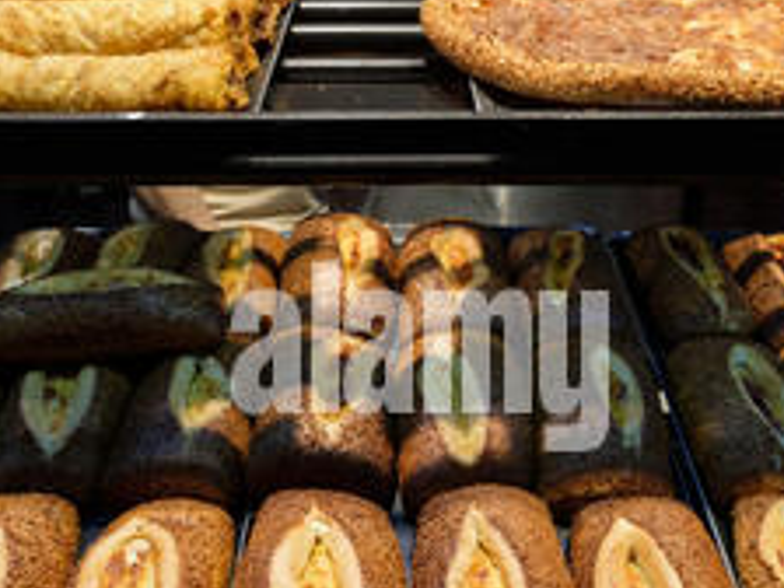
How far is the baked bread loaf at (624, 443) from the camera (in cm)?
71.1
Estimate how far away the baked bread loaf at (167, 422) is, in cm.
70.4
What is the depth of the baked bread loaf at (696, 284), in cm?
86.3
